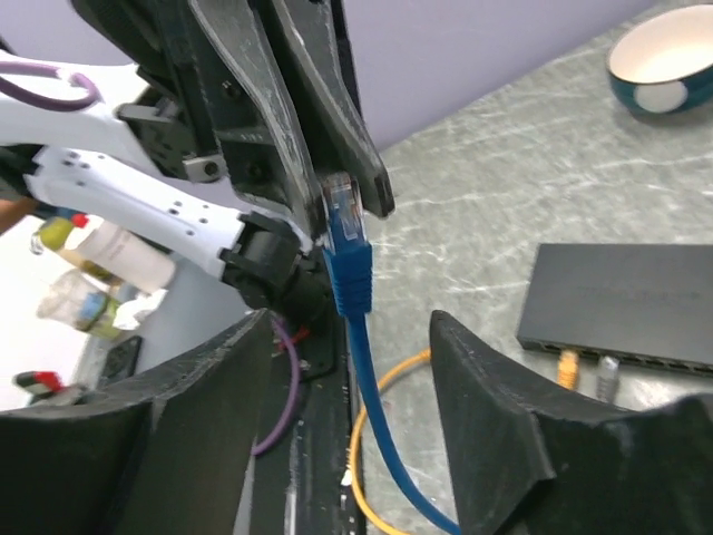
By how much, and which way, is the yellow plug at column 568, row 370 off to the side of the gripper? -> The side-to-side move that centers the gripper on the yellow plug at column 568, row 370 is 16.5cm right.
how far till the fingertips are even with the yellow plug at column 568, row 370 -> Moving straight along its axis, the tool tip reaches the level of the yellow plug at column 568, row 370 after 7.6cm.
